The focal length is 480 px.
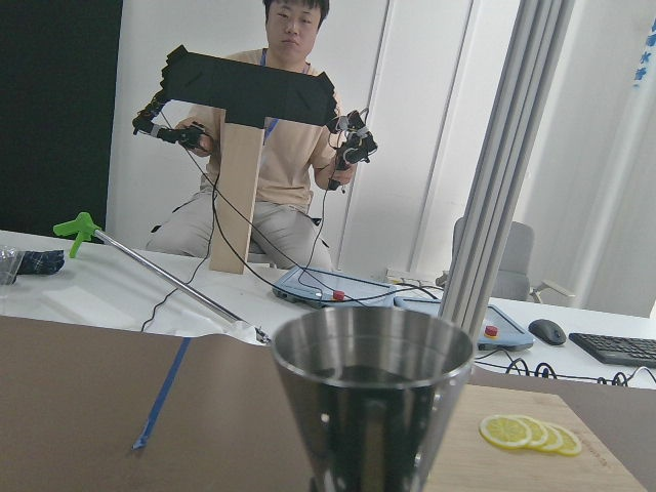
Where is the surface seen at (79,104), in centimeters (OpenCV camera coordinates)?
(-118.1, -68.6, 225.4)

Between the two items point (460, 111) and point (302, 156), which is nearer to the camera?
point (302, 156)

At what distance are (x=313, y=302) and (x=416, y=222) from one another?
5.504ft

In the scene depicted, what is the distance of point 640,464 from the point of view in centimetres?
58.4

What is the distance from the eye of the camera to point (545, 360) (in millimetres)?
1103

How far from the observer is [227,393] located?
587 millimetres

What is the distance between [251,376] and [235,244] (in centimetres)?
69.4

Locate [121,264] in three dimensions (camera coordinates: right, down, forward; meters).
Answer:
(-0.533, 0.042, 1.227)

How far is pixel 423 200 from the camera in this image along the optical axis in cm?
268.6

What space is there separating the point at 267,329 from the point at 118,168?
180.3 cm

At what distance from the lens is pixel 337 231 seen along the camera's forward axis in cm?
269.7

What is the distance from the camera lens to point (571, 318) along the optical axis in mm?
1429

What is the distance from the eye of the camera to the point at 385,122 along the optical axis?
2.55 meters

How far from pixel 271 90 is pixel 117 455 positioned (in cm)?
94.5

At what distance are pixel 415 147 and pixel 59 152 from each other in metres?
1.80

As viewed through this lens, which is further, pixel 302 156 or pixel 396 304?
pixel 302 156

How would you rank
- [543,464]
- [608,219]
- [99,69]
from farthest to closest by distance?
[608,219]
[99,69]
[543,464]

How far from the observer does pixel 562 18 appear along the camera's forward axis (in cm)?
60.4

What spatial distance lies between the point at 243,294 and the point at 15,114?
1.80 m

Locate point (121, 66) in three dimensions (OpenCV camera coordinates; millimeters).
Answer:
(-1004, -885, 2307)

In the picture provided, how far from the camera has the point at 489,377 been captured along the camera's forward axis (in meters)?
0.73

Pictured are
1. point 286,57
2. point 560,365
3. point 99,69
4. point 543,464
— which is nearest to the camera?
point 543,464
